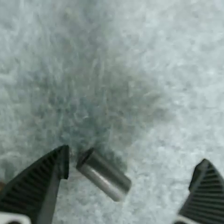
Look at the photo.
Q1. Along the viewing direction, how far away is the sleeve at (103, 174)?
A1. approx. 12.9 cm

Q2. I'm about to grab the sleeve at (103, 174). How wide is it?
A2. approx. 1.7 cm

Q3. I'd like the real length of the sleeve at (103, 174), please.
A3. approx. 3.7 cm

